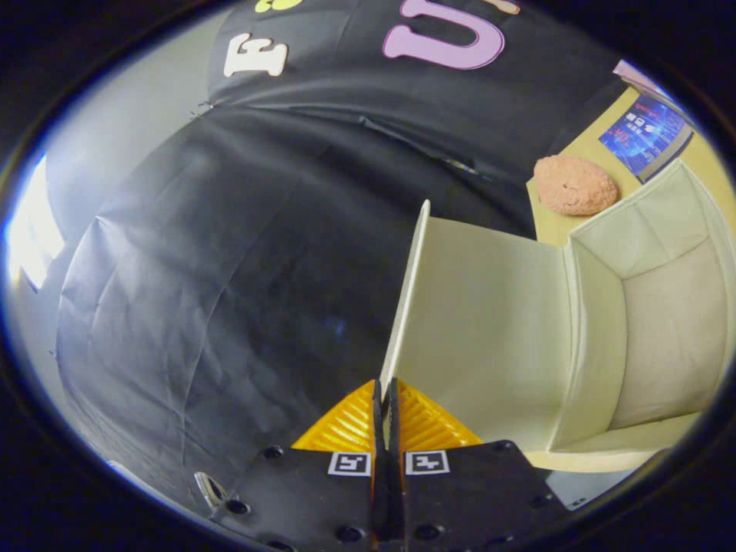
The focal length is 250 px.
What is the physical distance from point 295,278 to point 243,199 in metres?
0.287

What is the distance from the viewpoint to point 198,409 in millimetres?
422

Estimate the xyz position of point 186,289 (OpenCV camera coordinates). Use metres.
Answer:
(-0.437, 0.031, 0.489)

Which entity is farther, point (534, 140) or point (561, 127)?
point (534, 140)

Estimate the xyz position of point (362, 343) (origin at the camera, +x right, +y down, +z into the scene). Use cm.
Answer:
(-1.4, 16.6, 52.2)

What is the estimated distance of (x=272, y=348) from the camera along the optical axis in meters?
0.488

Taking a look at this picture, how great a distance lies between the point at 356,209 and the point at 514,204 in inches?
21.58

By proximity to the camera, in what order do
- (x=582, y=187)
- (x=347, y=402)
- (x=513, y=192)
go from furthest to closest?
1. (x=513, y=192)
2. (x=582, y=187)
3. (x=347, y=402)

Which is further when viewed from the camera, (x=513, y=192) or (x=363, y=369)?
(x=513, y=192)

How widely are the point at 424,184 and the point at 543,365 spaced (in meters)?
0.652

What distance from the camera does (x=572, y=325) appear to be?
17.9cm

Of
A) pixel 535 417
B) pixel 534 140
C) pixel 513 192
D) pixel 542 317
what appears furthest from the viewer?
pixel 513 192

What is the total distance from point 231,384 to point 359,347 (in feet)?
1.031

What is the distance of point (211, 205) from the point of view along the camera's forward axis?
21.77 inches

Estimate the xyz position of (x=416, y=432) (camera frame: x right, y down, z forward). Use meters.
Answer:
(0.019, 0.075, 0.084)

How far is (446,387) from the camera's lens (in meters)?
0.159

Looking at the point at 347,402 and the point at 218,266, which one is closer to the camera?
the point at 347,402

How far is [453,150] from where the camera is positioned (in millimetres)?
699

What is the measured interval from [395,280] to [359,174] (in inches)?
14.04

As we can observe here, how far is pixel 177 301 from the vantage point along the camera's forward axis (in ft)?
1.568

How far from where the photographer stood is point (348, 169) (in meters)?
0.648

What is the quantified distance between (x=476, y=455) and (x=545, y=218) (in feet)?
2.083

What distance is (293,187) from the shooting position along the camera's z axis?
59.6 cm
